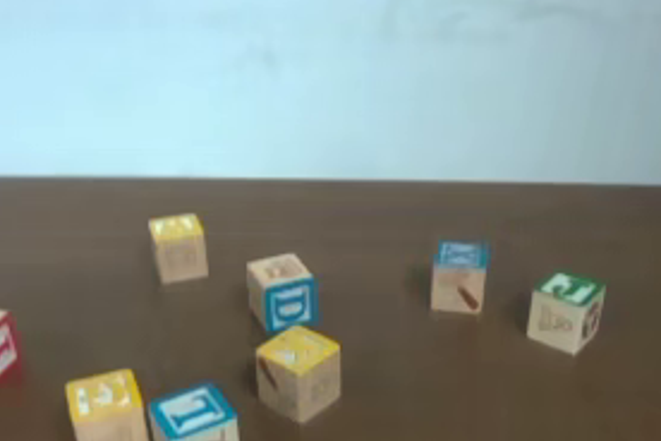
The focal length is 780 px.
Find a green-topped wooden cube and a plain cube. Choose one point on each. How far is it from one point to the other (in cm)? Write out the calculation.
Green-topped wooden cube: pixel (571, 298), depth: about 41.5 cm
Plain cube: pixel (300, 353), depth: about 37.2 cm
Offset across the image: about 14.4 cm
Depth offset = 41.5 - 37.2 = 4.3 cm
Straight-line distance = sqrt(offset across the image^2 + depth offset^2) = sqrt(14.4^2 + 4.3^2) = 15.0 cm
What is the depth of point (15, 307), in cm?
46.7
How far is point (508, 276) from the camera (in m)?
0.50
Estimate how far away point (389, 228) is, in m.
0.56
